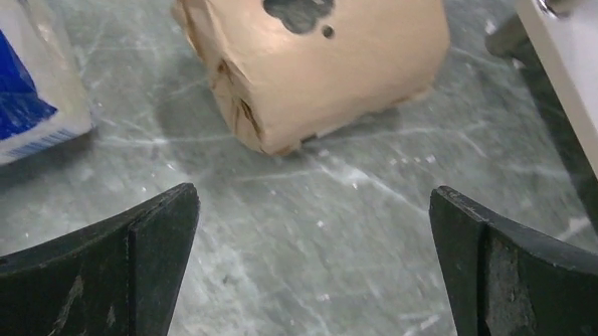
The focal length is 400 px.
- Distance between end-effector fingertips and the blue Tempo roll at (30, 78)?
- Roughly 0.134 m.
